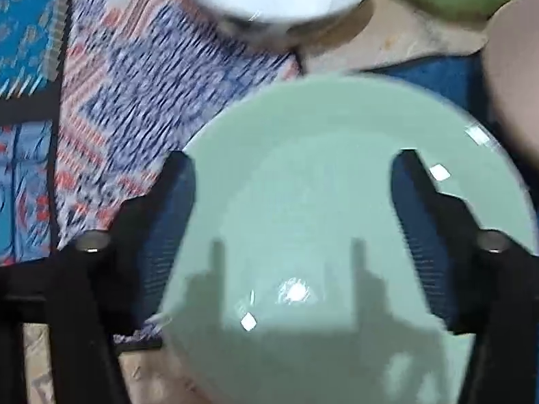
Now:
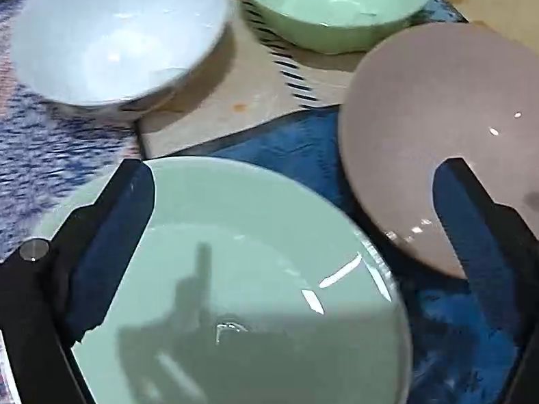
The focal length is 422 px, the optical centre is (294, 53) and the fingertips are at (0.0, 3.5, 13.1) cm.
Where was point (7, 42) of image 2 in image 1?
out of view
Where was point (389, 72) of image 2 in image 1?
[513, 28]
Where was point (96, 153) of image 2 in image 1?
[256, 70]
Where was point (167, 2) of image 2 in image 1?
out of view
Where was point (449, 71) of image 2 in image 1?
out of view
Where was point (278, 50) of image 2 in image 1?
[411, 5]
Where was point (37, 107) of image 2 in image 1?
[181, 30]
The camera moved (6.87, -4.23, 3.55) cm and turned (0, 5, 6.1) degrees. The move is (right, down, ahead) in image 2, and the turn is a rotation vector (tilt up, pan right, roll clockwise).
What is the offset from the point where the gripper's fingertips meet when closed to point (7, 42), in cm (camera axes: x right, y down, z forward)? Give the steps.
Same point in image 1: out of view, so can't triangulate
Estimated depth ~ 27.3 cm
Right of the camera ~ -22.4 cm
Down from the camera ~ -0.9 cm
Offset = (right, down, depth) - fingertips = (-22.4, -0.9, 27.3) - (0.0, 3.5, 13.1) = (-22.4, -4.4, 14.2) cm
Would the fingertips close on that exact spot? no
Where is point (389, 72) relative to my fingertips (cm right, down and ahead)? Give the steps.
Same point in image 1: (513, 28)
Lens distortion: too large to triangulate
Estimated depth ~ 23.0 cm
Right of the camera = (x - centre x) * depth / focal length = (389 - 294) * 23.0 / 422 = 5.2 cm
Down from the camera = (y - centre y) * depth / focal length = (72 - 53) * 23.0 / 422 = 1.0 cm
Offset = (right, down, depth) - fingertips = (5.2, 1.0, 23.0) - (0.0, 3.5, 13.1) = (5.2, -2.5, 9.9) cm
Would the fingertips close on that exact spot? no
